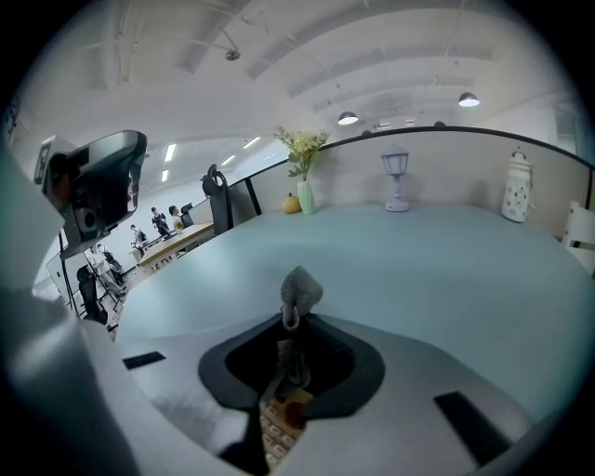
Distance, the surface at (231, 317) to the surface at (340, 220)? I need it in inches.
13.1 inches
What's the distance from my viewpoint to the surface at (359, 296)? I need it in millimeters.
148 millimeters
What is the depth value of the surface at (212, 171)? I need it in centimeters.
67.4 centimeters
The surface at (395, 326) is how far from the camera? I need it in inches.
4.0 inches
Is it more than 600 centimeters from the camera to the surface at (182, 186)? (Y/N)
N
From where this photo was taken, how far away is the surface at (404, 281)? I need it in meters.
0.144 meters
